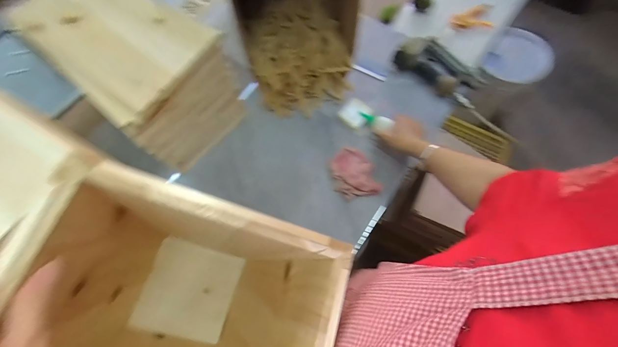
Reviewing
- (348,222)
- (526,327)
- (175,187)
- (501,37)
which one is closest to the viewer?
(526,327)

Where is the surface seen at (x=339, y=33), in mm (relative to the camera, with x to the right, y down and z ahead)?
(86, -398, 798)

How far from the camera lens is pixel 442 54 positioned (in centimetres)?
81.4

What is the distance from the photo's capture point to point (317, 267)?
298 mm

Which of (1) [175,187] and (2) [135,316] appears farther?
(2) [135,316]

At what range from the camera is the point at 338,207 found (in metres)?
0.742

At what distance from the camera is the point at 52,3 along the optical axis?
0.587 meters

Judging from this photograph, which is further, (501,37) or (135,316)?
(501,37)

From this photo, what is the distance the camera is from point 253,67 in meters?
0.704

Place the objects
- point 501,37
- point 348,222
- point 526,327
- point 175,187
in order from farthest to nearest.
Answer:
1. point 501,37
2. point 348,222
3. point 175,187
4. point 526,327

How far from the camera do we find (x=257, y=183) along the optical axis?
0.753 meters

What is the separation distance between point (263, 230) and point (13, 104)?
0.643m

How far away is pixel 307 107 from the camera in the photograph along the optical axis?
79.9cm

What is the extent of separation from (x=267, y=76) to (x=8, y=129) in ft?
1.674

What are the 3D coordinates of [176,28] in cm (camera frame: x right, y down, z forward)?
(-25.7, -28.1, 54.5)

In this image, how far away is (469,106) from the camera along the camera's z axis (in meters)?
0.770

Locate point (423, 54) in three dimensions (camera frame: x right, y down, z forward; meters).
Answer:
(0.333, -0.347, 0.820)

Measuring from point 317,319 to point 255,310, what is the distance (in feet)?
0.673

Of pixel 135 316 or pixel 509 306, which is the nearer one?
pixel 509 306

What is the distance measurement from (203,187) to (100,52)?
36.2 centimetres

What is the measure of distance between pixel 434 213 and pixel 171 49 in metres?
0.701

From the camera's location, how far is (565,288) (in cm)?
17.7

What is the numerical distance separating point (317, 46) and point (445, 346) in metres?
0.730
